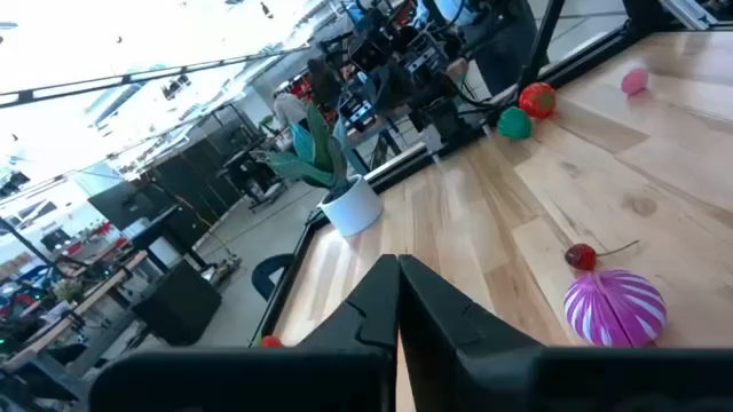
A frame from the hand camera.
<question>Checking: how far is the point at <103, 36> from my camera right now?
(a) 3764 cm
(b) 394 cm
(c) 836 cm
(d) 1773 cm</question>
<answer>b</answer>
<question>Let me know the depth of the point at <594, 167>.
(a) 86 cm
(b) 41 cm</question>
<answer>b</answer>
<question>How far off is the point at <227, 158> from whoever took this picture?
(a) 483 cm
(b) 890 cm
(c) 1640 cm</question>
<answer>a</answer>
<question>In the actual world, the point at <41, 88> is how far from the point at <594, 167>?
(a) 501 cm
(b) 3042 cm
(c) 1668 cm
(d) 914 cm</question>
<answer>a</answer>
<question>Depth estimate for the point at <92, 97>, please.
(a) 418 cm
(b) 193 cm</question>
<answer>a</answer>
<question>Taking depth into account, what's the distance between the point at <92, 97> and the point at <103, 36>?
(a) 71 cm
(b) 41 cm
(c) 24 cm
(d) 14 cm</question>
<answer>a</answer>
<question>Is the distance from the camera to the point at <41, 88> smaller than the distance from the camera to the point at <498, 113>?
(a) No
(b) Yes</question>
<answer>a</answer>
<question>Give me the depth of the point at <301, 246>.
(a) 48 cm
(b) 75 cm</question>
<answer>b</answer>
